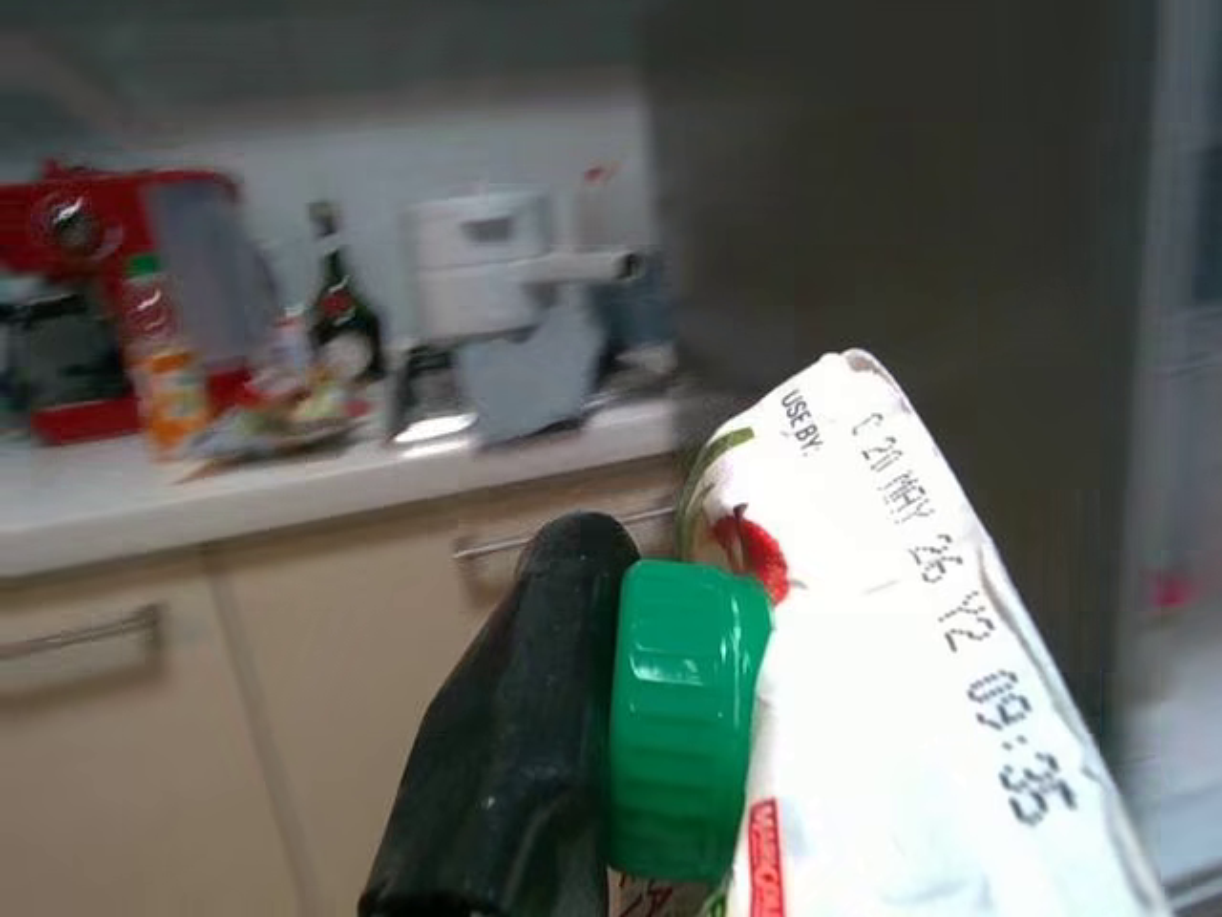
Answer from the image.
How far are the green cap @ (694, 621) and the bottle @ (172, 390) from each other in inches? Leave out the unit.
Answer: 28.5
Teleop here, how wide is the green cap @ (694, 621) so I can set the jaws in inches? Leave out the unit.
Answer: 0.4
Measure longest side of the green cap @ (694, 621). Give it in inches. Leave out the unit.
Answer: 1.1
